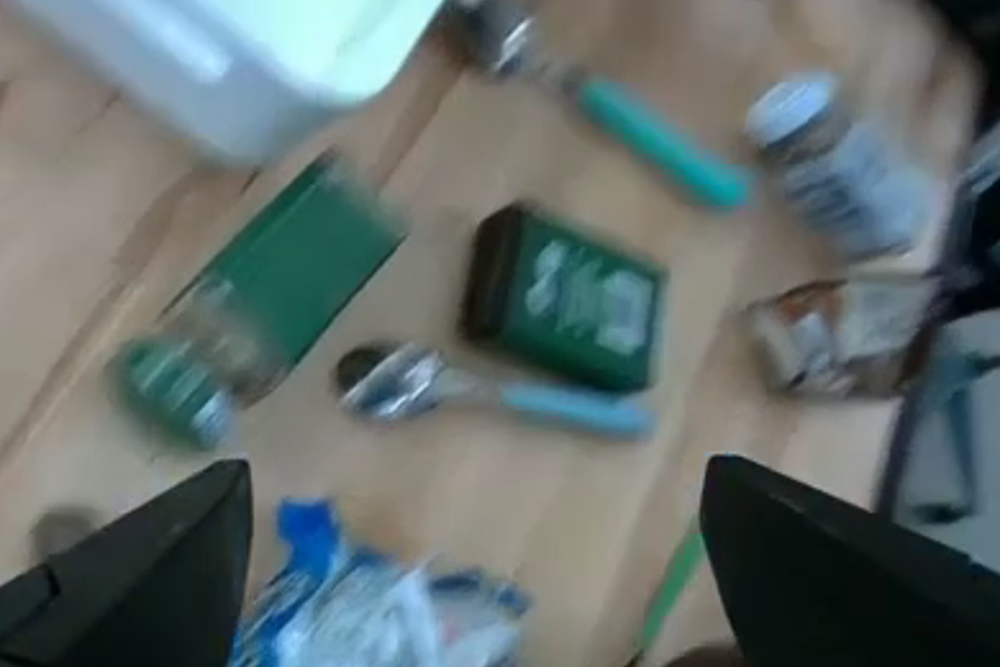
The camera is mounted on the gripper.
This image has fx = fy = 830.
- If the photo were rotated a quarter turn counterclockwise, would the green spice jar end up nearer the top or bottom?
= bottom
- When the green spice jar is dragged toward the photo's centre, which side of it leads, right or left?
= right
